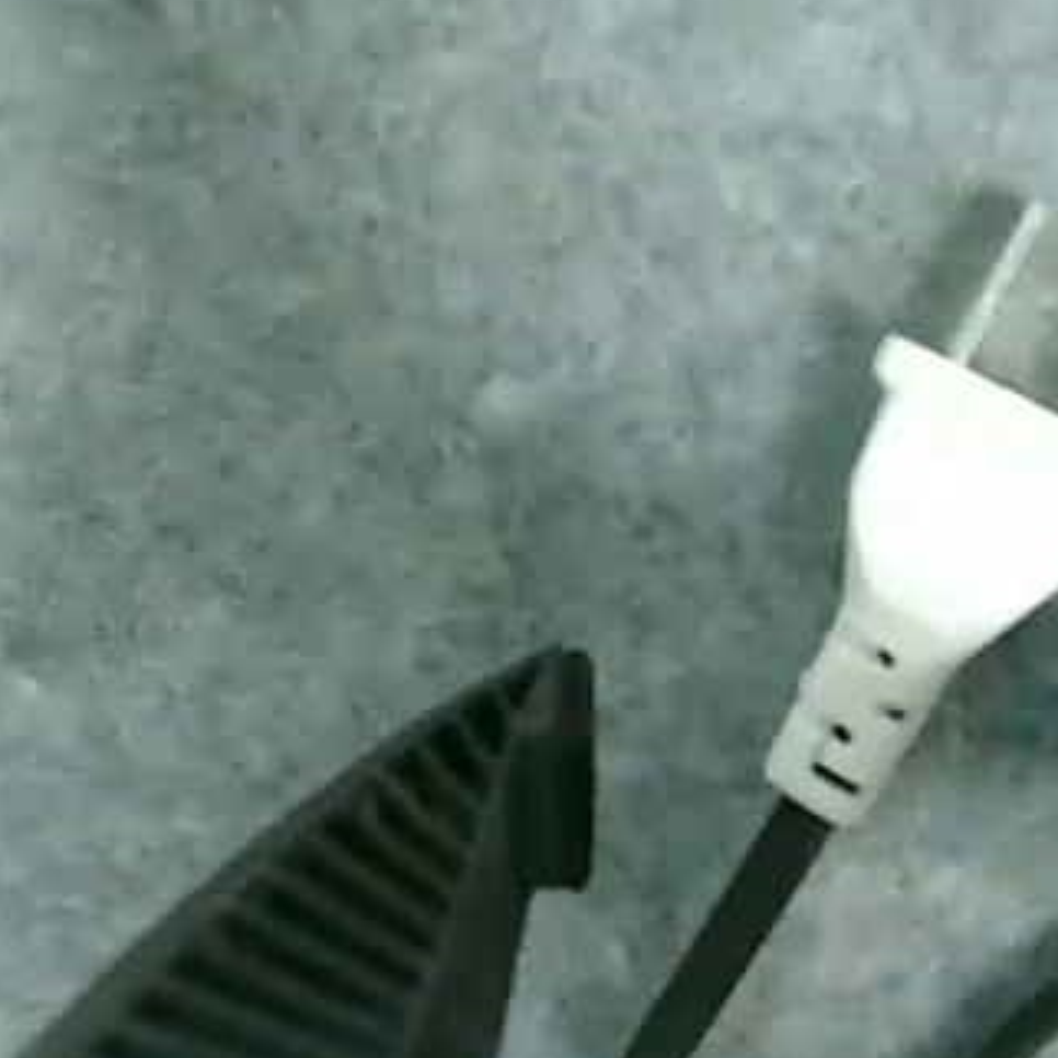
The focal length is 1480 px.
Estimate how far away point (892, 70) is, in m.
0.129
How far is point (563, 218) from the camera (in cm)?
14.1
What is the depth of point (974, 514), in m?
0.119
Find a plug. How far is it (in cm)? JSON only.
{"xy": [990, 471], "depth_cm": 11.9}
